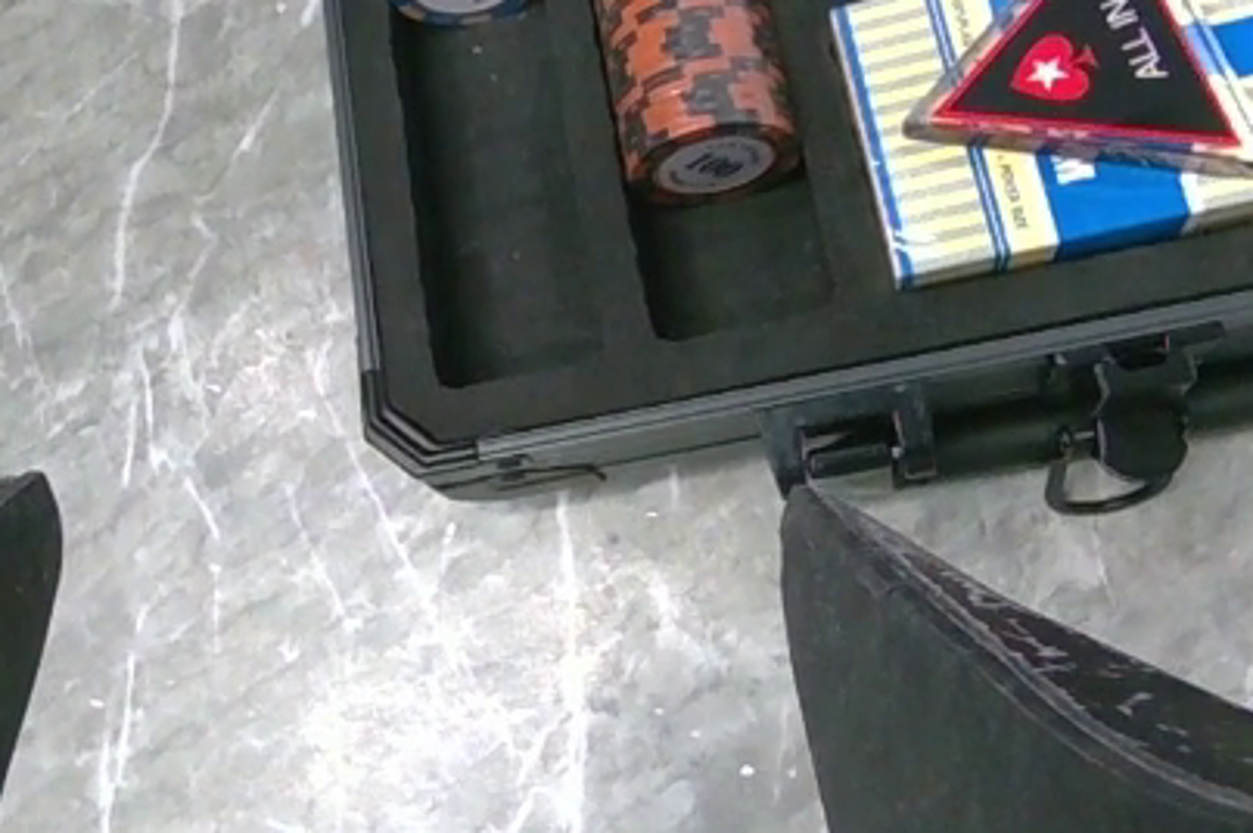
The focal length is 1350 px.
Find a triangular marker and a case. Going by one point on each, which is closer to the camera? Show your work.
Triangular marker: pixel (1089, 76), depth ≈ 27.1 cm
Case: pixel (604, 331), depth ≈ 30.3 cm
Compare the depths: 27.1 < 30.3
Answer: triangular marker
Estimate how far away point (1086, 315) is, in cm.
27.4
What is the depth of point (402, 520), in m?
0.373
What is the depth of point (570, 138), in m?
0.318
